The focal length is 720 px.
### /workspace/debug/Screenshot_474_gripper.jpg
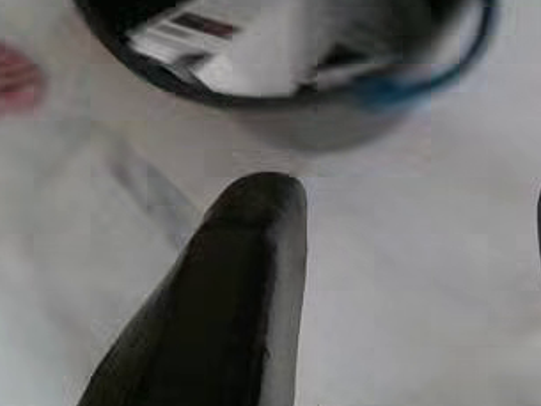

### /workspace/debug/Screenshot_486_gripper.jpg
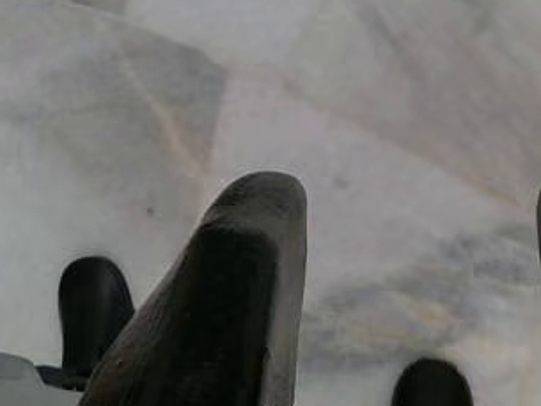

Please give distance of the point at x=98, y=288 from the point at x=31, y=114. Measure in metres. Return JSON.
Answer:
{"answer_m": 0.197}
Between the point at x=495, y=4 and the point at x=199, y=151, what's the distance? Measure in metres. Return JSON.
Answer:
{"answer_m": 0.313}
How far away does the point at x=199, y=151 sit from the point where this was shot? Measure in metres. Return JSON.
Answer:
{"answer_m": 0.695}
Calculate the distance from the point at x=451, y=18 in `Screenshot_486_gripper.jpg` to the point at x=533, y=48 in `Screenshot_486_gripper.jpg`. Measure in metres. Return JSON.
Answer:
{"answer_m": 0.080}
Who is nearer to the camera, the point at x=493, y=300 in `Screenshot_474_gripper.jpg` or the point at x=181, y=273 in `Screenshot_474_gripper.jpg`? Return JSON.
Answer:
{"answer": "point at x=181, y=273 in `Screenshot_474_gripper.jpg`"}
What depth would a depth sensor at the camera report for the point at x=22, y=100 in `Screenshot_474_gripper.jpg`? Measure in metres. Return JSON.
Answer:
{"answer_m": 0.777}
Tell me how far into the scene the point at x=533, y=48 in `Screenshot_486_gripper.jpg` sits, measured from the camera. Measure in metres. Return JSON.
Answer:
{"answer_m": 0.637}
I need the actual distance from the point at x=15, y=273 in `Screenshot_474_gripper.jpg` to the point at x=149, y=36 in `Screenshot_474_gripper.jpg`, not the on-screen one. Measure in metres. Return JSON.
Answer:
{"answer_m": 0.361}
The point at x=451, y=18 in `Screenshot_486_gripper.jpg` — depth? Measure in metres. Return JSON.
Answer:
{"answer_m": 0.653}
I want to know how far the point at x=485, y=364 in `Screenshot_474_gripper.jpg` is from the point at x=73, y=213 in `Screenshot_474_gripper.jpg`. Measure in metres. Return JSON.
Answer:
{"answer_m": 0.422}
